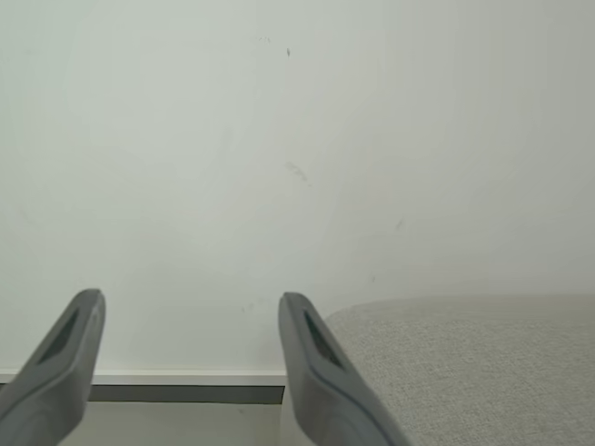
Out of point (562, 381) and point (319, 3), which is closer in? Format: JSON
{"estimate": "point (562, 381)"}

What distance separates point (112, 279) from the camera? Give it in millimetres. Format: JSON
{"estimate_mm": 690}

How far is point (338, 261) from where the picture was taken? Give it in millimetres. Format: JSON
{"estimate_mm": 742}

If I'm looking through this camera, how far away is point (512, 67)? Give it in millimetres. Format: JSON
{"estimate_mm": 687}

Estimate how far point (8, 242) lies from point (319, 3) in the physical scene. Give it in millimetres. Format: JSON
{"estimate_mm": 581}

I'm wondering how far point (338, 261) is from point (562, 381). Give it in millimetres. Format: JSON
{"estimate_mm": 410}

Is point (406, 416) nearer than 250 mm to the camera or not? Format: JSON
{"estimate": false}

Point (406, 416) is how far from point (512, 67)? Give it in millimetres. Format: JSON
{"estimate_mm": 532}

